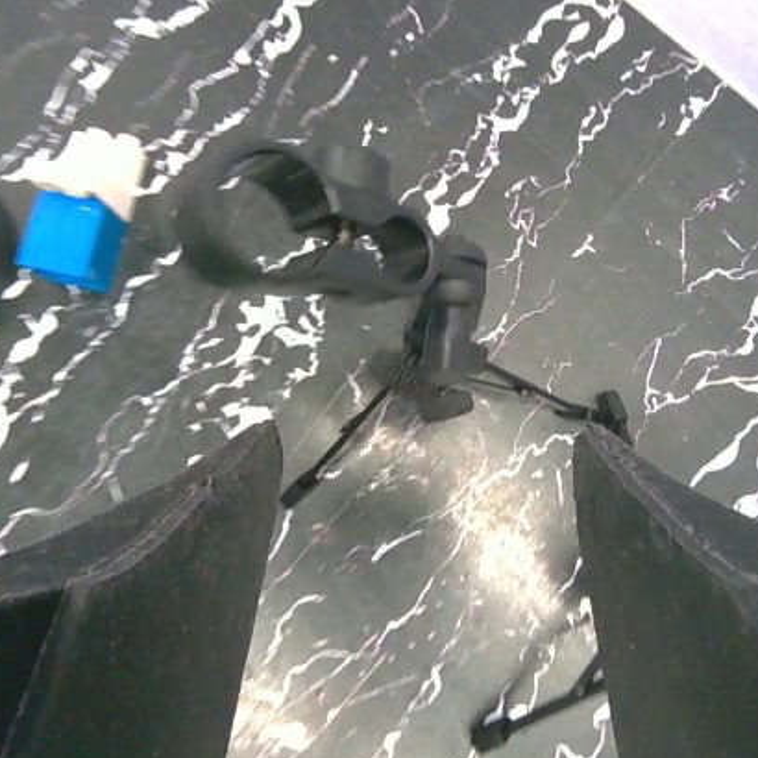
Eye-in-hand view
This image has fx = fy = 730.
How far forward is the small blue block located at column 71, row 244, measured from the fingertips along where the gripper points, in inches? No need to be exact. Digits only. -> 7
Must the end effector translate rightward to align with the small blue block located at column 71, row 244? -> no
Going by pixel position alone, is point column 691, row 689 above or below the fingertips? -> below
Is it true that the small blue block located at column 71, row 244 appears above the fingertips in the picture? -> yes
